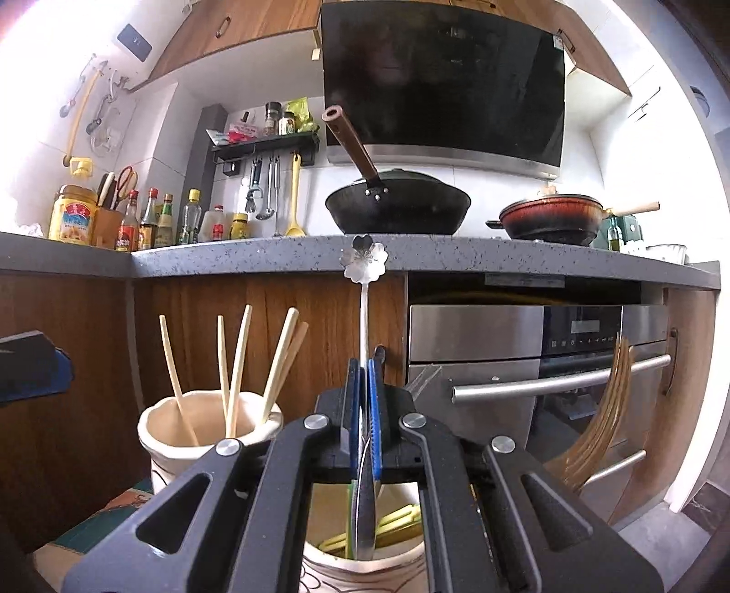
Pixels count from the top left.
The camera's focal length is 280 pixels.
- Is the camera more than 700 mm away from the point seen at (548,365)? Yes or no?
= no
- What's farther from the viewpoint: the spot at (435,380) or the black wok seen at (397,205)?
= black wok seen at (397,205)
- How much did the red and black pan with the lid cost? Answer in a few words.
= Can't tell from the photo
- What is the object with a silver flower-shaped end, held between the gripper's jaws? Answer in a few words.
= A metal utensil
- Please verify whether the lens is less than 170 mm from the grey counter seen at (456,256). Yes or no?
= no
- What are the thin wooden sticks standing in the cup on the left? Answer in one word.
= Chopsticks
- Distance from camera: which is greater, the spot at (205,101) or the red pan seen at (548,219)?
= spot at (205,101)
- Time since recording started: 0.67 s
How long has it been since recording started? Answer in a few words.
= 0.67 s
